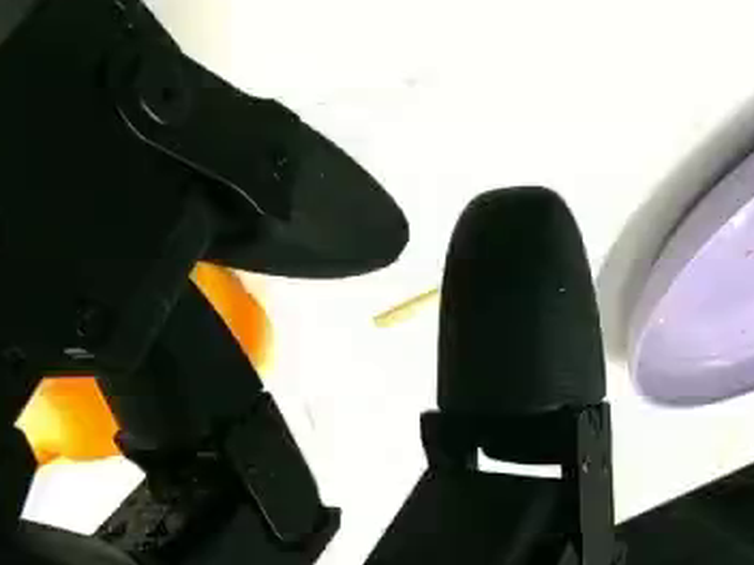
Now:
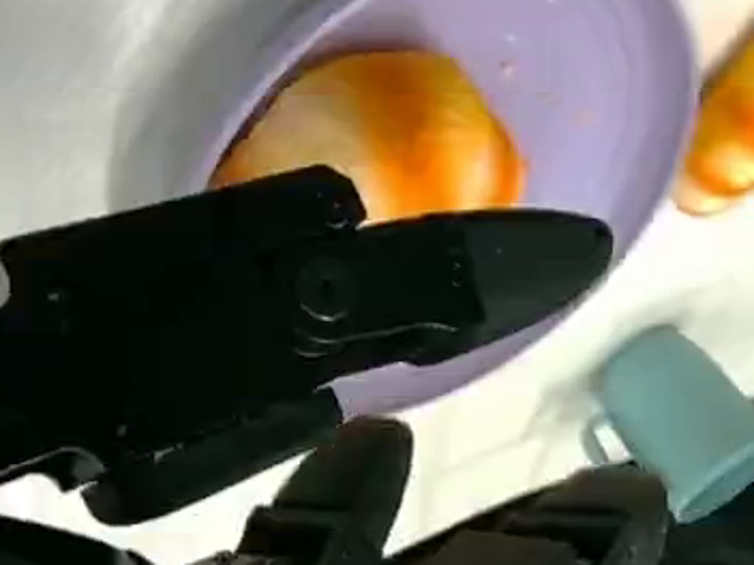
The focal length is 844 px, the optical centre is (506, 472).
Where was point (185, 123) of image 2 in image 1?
[664, 212]
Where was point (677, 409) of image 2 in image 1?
out of view
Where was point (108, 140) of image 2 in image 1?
[616, 230]
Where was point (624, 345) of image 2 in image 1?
out of view
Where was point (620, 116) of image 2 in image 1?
out of view
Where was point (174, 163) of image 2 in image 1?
[649, 238]
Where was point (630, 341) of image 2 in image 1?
out of view
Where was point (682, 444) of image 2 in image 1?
out of view
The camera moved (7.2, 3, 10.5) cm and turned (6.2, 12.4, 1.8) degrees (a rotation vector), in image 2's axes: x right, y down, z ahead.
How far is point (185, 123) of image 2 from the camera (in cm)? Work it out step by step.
In image 1: (664, 212)
Lens distortion: small
With the camera's turn undone = (664, 212) rotated by (-6.2, -12.4, -1.8) degrees = (471, 311)
Parallax in x = 471 - 185 = 286 px
Pixels from centre = 471 - 506 = -35 px
Depth = (focal length * move right - pixels from centre * move ahead) / parallax = (844 * 7.2 - (-35) * 10.5) / 286 = (6076.8 - (-367.5)) / 286 = 6444.3 / 286 = 22.5 cm
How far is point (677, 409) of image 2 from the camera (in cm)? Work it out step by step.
In image 1: out of view, so can't triangulate
Depth ~ 47.1 cm
